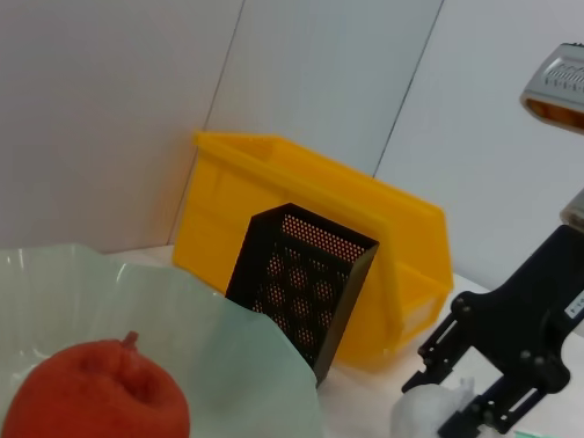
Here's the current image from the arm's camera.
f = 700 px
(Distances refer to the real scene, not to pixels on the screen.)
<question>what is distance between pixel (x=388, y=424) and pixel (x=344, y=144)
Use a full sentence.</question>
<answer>The vector from pixel (x=388, y=424) to pixel (x=344, y=144) has a length of 45.1 centimeters.</answer>
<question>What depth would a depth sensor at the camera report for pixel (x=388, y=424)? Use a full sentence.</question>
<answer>From the lens, pixel (x=388, y=424) is about 48.9 centimeters away.</answer>
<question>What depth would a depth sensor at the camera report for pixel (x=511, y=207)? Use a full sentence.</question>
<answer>The distance between the camera and pixel (x=511, y=207) comes out to 90.1 centimeters.</answer>
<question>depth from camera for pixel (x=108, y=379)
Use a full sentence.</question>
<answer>The distance between the camera and pixel (x=108, y=379) comes out to 31.3 centimeters.</answer>
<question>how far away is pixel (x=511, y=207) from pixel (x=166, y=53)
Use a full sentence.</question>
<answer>Going straight from pixel (x=166, y=53) to pixel (x=511, y=207) covers 52.7 centimeters.</answer>
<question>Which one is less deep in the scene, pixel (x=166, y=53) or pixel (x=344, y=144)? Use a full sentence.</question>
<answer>Weighing pixel (x=166, y=53) against pixel (x=344, y=144) for camera distance, the nearer is pixel (x=166, y=53).</answer>
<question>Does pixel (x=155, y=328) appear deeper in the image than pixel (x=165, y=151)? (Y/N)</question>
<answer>N</answer>
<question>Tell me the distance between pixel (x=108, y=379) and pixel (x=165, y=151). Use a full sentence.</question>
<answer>The segment joining pixel (x=108, y=379) and pixel (x=165, y=151) has a length of 31.2 centimeters.</answer>
